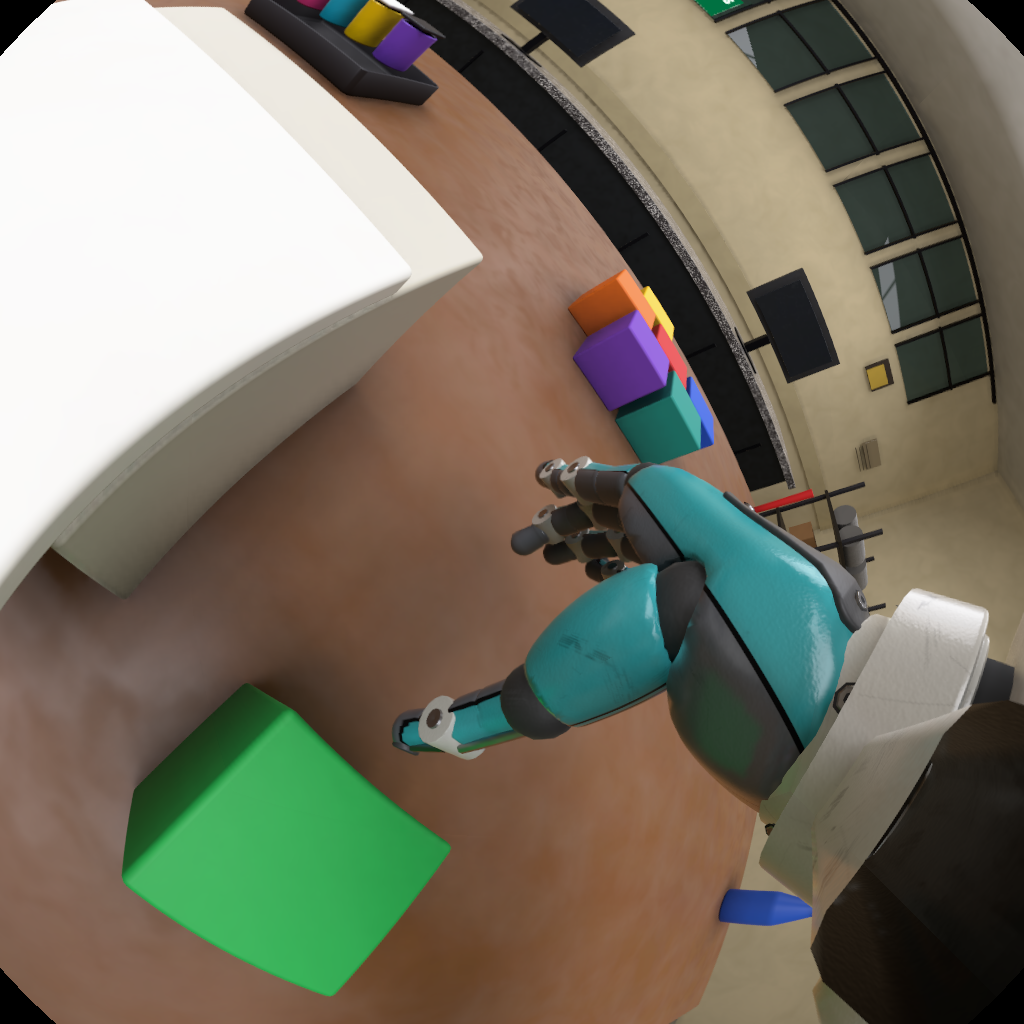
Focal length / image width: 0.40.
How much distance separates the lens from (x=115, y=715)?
65mm

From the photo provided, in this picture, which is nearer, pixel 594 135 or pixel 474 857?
pixel 474 857

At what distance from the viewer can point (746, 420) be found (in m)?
2.07

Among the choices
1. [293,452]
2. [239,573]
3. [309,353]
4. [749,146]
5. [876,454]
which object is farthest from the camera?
[876,454]

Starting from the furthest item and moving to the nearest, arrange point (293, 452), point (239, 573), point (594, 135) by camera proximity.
point (594, 135)
point (293, 452)
point (239, 573)

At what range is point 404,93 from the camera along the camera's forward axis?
230 mm

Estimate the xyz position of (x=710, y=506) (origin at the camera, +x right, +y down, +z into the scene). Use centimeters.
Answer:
(3.3, -0.1, 6.4)

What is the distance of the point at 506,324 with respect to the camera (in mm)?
250

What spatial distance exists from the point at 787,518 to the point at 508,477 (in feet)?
19.70

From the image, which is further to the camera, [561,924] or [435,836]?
[561,924]

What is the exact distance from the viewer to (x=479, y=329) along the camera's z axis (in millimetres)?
227

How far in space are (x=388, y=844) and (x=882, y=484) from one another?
615.7 cm

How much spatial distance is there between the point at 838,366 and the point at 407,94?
16.212 feet

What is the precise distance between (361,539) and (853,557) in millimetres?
3712

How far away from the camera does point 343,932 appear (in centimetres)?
4.9

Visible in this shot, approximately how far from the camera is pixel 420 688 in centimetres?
14.2

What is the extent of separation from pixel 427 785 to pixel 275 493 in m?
0.12

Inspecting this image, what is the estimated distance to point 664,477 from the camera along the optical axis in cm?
7.7

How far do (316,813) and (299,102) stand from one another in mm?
175

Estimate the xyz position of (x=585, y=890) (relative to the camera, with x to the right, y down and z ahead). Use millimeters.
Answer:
(42, 217, 164)

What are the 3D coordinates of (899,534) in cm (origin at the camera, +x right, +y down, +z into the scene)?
(493.7, 28.7, 361.9)

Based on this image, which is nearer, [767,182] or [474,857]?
[474,857]

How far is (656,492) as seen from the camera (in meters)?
0.07
